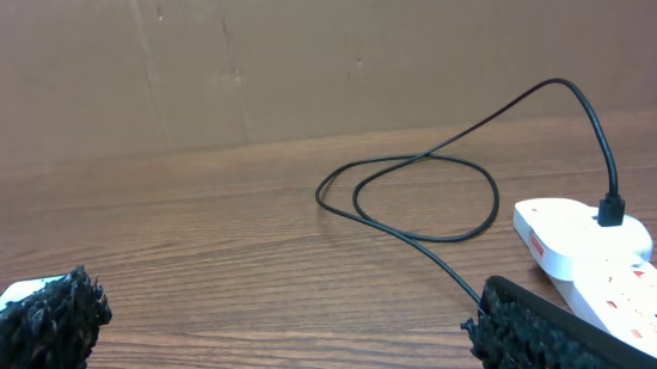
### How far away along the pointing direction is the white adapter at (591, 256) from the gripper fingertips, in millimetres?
142 mm

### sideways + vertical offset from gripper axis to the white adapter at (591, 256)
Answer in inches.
right: 8.1 in and down: 4.1 in

